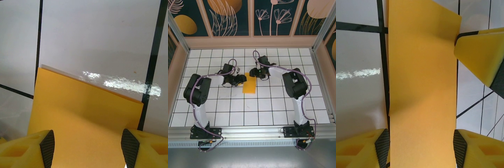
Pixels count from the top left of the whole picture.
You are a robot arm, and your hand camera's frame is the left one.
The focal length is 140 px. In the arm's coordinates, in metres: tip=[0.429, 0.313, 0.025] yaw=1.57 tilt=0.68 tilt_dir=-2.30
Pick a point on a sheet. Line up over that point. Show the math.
Sheet: at (86, 115)
Spot straight below the gripper: (97, 131)
Error right in the picture ≈ -0.009 m
Error up in the picture ≈ 0.011 m
Picture right, in the arm's axes = (cos(yaw), sin(yaw)) = (cos(1.57), sin(1.57)) = (0.001, 1.000)
Picture up, in the arm's axes = (-sin(yaw), cos(yaw)) = (-1.000, 0.001)
Move = error right × picture right + error up × picture up = -0.009 × (0.001, 1.000) + 0.011 × (-1.000, 0.001) = (-0.011, -0.009) m
New position = tip + move = (0.429, 0.313) + (-0.011, -0.009) = (0.418, 0.304) m
Length of the move = √((-0.011)² + (-0.009)²) = 0.014 m
Lined up before the move (within 0.02 m)? 0.014 < 0.02, so yes
